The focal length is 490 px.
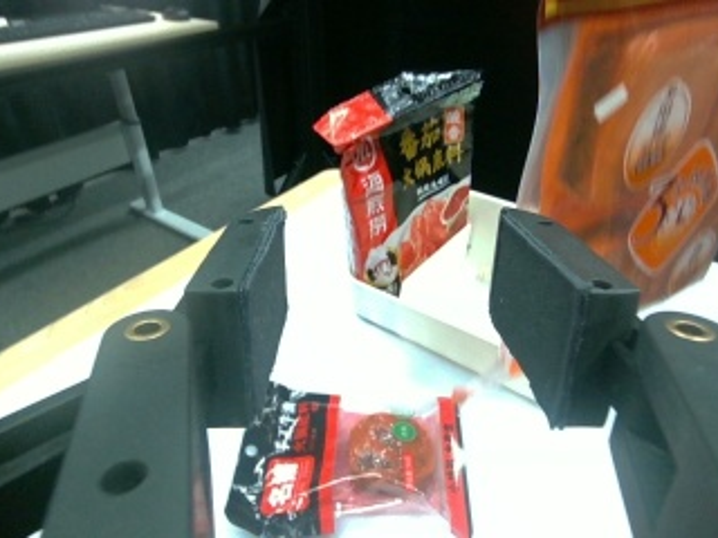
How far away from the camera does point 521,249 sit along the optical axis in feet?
0.315

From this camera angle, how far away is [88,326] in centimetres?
47.5

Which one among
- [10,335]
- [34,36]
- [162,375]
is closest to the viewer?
[162,375]

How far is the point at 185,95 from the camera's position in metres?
2.382

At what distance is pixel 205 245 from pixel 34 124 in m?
1.724

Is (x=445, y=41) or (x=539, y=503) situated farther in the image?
(x=445, y=41)

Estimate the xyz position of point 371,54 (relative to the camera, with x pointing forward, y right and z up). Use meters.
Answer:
(1.460, 0.037, 0.647)

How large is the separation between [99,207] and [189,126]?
669mm

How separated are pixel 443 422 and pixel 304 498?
4.47 inches

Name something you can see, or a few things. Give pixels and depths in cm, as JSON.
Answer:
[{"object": "tray", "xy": [425, 321], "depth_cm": 39.9}]

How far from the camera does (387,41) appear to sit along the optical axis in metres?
1.410

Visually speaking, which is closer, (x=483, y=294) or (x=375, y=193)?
(x=375, y=193)

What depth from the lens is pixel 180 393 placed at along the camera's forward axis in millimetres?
61

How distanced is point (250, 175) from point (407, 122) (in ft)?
6.470

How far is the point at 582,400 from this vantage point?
0.082 m

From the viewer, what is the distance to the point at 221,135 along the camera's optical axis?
2.700 meters

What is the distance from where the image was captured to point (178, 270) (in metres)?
0.552

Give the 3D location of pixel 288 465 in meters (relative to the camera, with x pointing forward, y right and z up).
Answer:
(0.326, -0.047, -0.132)
